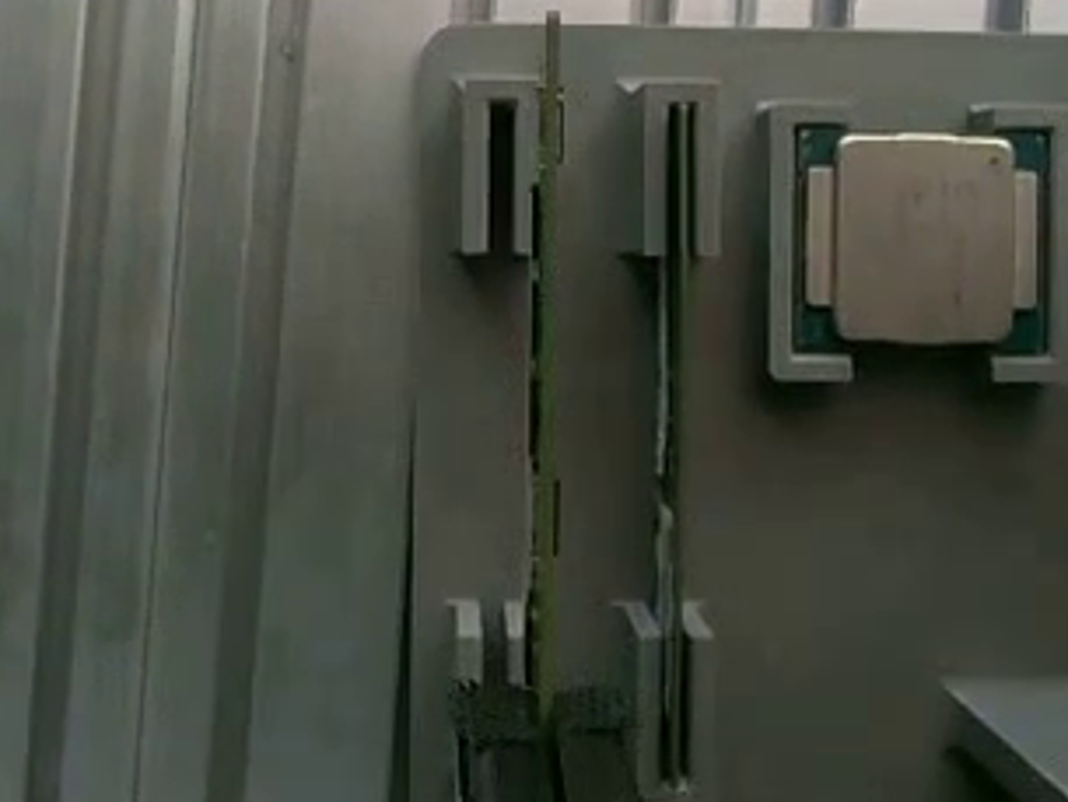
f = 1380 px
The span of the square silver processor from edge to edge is 39 millimeters.
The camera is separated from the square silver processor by 285 millimeters.
